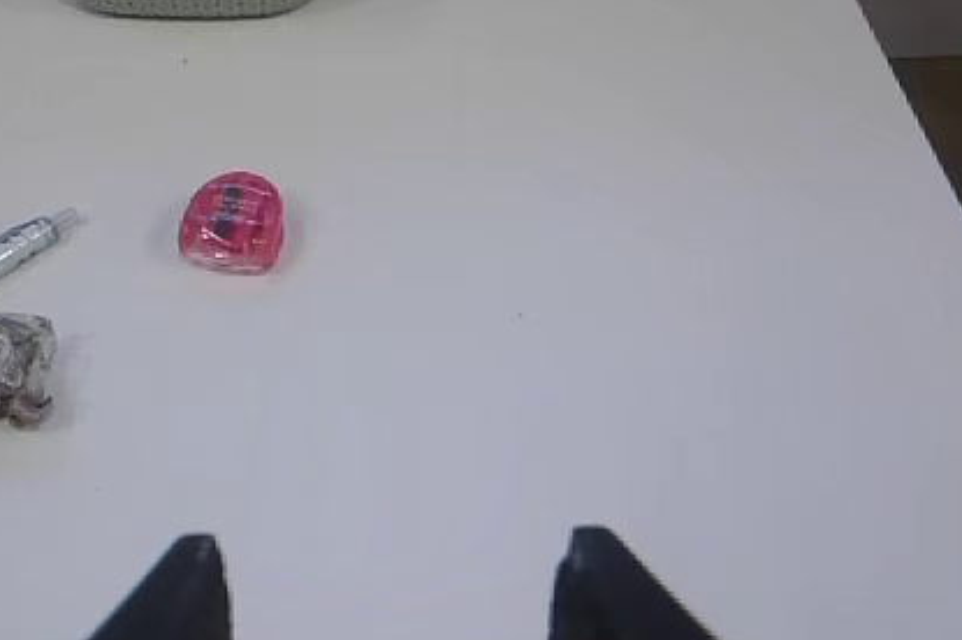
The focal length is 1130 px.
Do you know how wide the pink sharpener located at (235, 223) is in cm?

3.9

